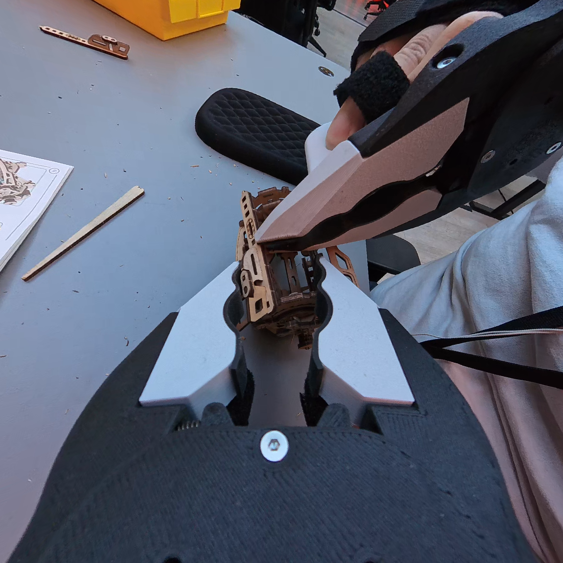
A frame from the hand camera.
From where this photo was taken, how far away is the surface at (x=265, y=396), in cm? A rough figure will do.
approximately 16 cm

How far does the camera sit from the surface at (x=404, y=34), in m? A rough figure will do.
approximately 0.11 m

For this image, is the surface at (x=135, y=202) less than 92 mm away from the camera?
no

